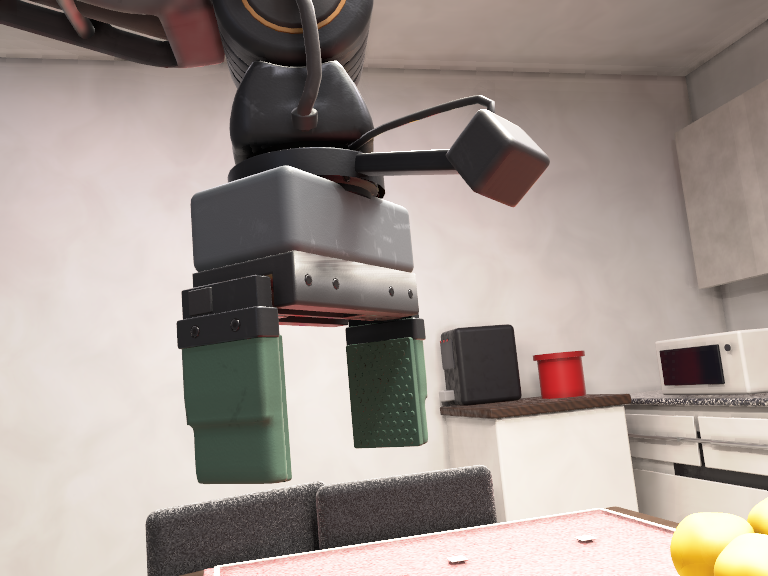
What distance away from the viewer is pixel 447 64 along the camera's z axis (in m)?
4.183

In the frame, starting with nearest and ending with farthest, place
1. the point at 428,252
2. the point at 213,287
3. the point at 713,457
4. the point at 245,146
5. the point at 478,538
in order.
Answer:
the point at 213,287 < the point at 245,146 < the point at 478,538 < the point at 713,457 < the point at 428,252

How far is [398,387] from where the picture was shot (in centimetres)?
32.7

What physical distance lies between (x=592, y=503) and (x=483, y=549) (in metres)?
1.970

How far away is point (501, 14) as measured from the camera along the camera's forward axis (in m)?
3.657

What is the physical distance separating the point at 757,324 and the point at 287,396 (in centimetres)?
291.5

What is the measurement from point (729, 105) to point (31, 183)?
398.0 centimetres

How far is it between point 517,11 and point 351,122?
3.726m

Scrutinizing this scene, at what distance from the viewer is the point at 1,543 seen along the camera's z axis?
326.6 centimetres

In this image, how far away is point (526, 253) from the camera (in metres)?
4.180

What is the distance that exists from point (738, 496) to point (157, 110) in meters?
3.488

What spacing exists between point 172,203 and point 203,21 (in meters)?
3.606

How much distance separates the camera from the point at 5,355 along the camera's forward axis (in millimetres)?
3401

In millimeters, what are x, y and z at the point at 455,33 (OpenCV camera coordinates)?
(405, -1442, 3814)

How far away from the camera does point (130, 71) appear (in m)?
3.777

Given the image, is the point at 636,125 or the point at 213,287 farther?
the point at 636,125

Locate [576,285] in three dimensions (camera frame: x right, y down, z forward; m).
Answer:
(1.209, -0.016, 4.227)

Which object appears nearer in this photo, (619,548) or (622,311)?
(619,548)

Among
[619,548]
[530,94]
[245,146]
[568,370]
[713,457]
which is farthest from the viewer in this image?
[530,94]

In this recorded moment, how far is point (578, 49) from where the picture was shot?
13.595ft

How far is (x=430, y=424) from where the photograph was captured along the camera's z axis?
3864 millimetres

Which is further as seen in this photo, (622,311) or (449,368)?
(622,311)

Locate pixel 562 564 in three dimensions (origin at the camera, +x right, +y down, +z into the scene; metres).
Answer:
(0.351, 0.544, 1.325)
